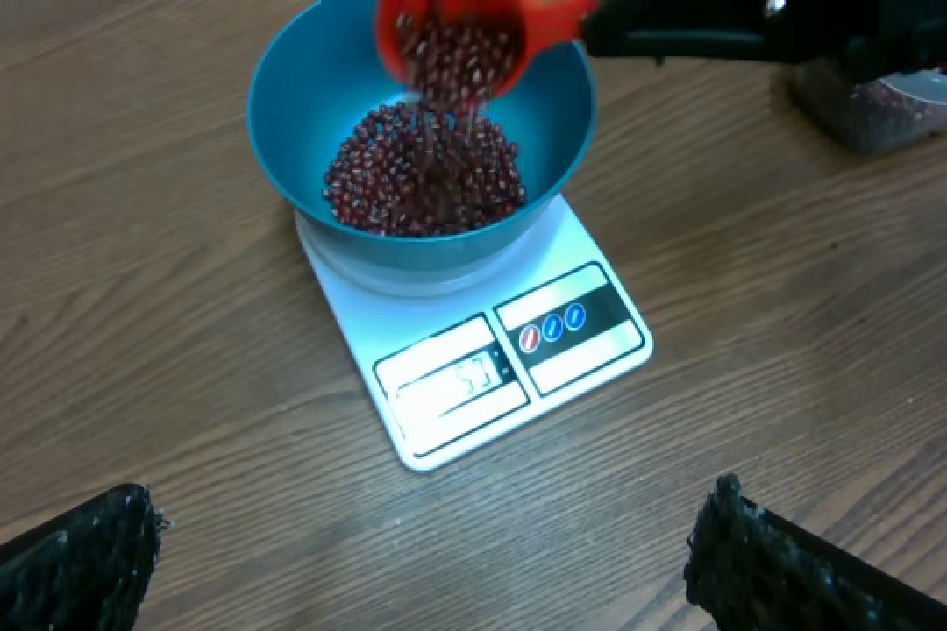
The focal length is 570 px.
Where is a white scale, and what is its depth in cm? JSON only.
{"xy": [486, 340], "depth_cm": 30.8}
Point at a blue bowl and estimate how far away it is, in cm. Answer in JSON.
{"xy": [321, 85], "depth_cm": 31.8}
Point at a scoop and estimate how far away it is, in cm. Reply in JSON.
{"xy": [548, 34], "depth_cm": 22.1}
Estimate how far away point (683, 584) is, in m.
0.28
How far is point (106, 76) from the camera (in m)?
0.42
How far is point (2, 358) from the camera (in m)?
0.33
